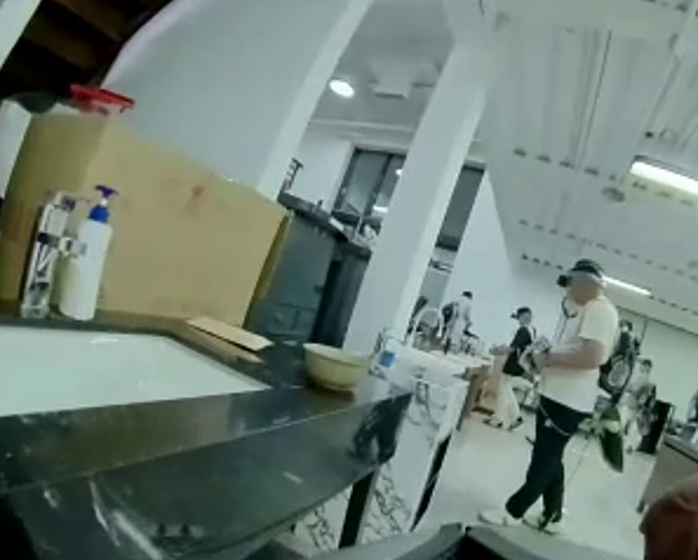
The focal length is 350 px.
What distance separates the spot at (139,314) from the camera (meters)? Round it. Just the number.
0.7

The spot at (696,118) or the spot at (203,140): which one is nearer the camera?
spot at (203,140)

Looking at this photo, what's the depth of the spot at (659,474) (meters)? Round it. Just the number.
1.9

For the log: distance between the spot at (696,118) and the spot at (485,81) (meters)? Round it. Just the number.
1.5

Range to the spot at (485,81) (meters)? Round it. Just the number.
2.0

